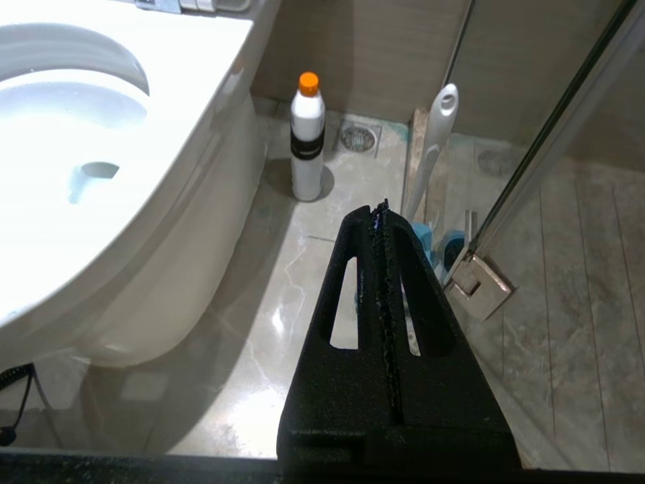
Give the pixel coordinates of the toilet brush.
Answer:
[433,145]

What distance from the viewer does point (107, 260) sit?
0.38m

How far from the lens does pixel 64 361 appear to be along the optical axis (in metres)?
0.72

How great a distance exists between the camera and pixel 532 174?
0.35m

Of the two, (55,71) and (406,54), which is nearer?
(55,71)

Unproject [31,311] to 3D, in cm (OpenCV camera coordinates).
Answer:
(-22.5, 5.4, 33.7)

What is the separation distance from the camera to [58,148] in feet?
1.99

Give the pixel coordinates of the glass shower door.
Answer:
(545, 142)

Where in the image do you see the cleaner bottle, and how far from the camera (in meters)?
(307,138), 0.762 meters

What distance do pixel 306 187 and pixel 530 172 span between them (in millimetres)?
558

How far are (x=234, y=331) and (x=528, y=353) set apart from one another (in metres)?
0.51

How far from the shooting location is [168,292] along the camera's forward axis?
0.67 meters

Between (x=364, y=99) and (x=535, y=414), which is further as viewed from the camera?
(x=364, y=99)

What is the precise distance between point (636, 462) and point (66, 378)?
90.8 centimetres

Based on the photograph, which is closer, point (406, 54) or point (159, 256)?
point (159, 256)

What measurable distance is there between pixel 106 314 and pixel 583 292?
31.17 inches

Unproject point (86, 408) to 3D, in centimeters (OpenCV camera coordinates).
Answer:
(-36.9, 25.9, 67.9)

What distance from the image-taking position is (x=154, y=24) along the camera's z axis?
520mm

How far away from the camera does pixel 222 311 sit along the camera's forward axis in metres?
0.77

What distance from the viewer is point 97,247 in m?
0.37
